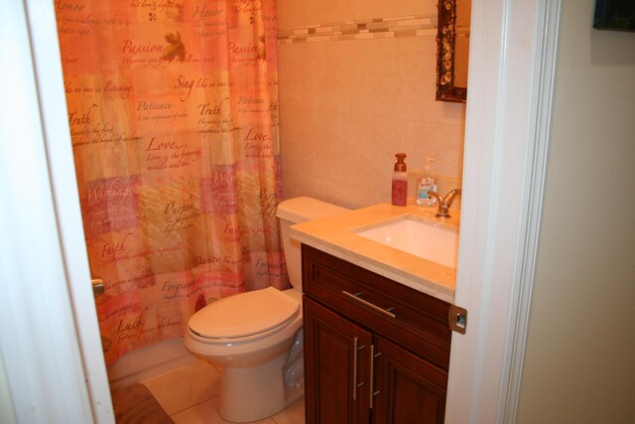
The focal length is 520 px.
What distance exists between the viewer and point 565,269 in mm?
1054

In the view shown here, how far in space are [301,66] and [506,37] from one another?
1614mm

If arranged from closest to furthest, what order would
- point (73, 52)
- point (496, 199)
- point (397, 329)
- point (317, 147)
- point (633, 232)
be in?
point (496, 199)
point (633, 232)
point (397, 329)
point (73, 52)
point (317, 147)

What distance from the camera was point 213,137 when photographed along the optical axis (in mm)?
2365

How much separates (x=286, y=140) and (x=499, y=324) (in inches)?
69.3

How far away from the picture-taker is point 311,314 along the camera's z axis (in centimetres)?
174

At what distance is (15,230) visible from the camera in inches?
21.9

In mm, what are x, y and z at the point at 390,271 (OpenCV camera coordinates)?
(196, 160, 1386)

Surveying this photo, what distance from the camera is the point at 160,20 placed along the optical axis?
2.14 m

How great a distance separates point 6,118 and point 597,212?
3.50ft

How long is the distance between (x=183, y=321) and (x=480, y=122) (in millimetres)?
1910

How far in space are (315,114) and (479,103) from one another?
149cm

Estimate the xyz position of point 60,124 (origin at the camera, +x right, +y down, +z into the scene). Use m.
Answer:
(-0.29, -0.10, 0.58)

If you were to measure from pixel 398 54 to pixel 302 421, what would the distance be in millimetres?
1541

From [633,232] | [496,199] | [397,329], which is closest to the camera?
[496,199]

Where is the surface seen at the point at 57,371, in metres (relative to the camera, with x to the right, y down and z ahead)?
(-0.31, 0.19, 0.61)

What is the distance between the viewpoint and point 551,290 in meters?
1.04

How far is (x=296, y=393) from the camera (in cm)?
233

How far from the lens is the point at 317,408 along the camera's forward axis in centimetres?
181

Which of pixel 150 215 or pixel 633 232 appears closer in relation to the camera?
pixel 633 232

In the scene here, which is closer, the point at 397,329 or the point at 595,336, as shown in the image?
the point at 595,336

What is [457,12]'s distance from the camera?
5.40 ft

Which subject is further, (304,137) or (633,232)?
(304,137)
